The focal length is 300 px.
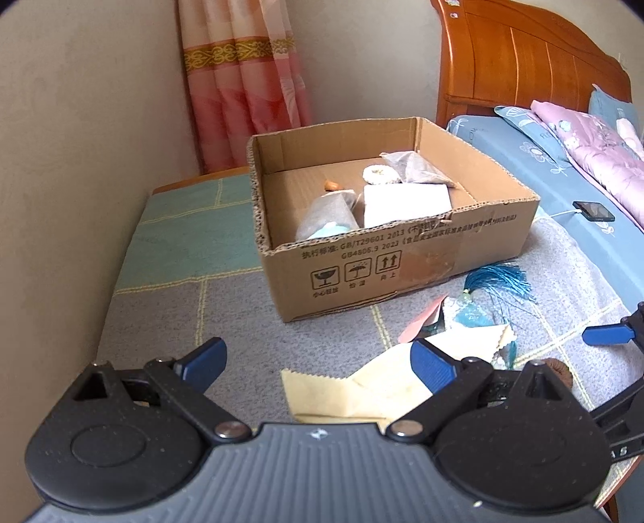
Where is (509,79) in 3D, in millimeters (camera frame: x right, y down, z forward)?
(823, -824, 895)

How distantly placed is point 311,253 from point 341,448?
147mm

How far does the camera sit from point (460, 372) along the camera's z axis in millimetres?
90

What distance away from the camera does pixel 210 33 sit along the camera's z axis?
1.791 ft

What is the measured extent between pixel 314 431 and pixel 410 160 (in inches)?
13.27

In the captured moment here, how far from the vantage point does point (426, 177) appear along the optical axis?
0.318 metres

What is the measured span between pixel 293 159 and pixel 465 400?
15.19 inches

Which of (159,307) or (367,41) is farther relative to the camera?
(367,41)

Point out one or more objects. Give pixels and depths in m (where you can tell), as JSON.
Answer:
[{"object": "open cardboard box", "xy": [403, 258], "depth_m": 0.220}, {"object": "phone", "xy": [594, 211]}, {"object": "blue tassel", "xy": [499, 282], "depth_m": 0.254}, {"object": "wooden headboard", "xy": [523, 60], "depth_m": 0.845}, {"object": "pink curtain", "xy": [245, 81], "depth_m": 0.655}, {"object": "yellow cloth", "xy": [354, 392], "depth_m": 0.190}]

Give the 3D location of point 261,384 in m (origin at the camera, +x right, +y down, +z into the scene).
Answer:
(-0.042, 0.083, 0.205)

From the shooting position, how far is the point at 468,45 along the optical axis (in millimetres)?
819

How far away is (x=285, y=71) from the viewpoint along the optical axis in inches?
27.32

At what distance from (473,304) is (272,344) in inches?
6.54

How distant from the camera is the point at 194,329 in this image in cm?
23.9

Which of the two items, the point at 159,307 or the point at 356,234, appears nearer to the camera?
the point at 356,234

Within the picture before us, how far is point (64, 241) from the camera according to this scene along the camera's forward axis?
8.25 inches

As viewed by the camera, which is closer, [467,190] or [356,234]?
[356,234]

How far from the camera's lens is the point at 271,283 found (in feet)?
0.665
